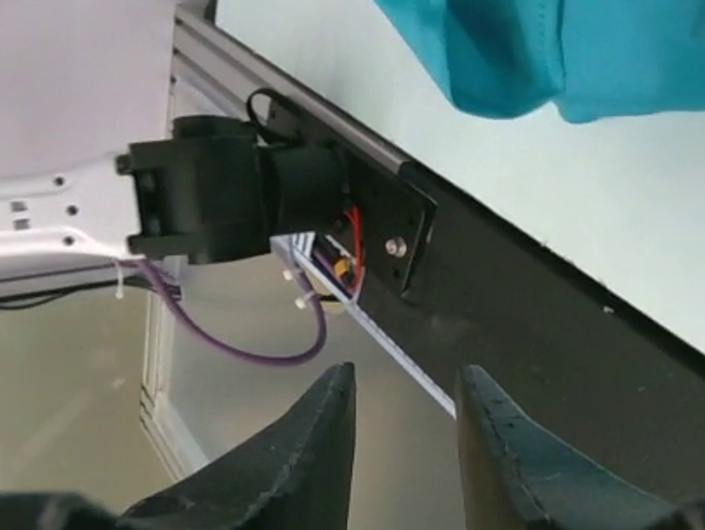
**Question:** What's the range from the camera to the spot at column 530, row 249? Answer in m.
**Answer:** 0.368 m.

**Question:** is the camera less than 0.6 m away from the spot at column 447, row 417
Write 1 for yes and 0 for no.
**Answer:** 1

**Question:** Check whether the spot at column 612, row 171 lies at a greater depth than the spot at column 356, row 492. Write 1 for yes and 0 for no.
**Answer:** 0

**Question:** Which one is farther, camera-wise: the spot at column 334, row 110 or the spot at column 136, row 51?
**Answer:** The spot at column 136, row 51.

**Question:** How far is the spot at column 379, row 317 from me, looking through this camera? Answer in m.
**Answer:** 0.482 m.

